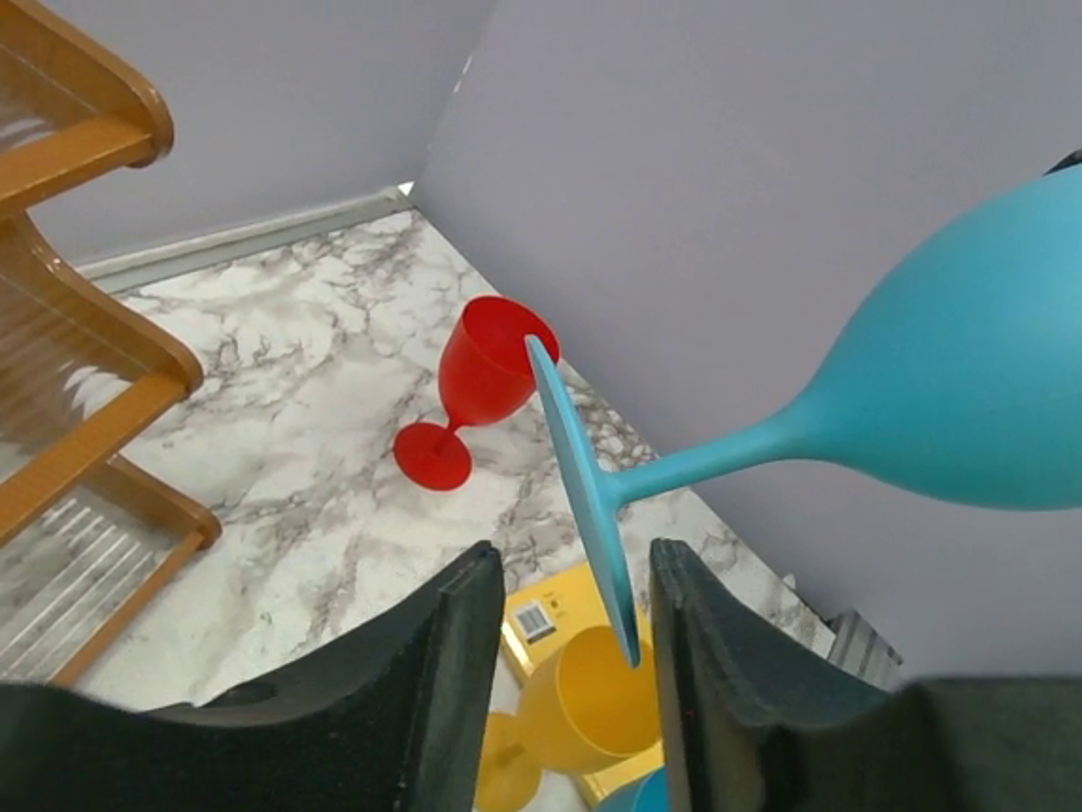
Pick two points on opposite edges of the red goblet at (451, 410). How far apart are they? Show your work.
Actual size ≈ 18.4 cm
Opposite edges: (404, 473), (529, 310)
Size in the image = √((529 - 404)² + (473 - 310)²) = 205 px
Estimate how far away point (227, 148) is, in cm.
62.4
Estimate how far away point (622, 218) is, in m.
0.803
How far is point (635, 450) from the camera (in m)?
0.846
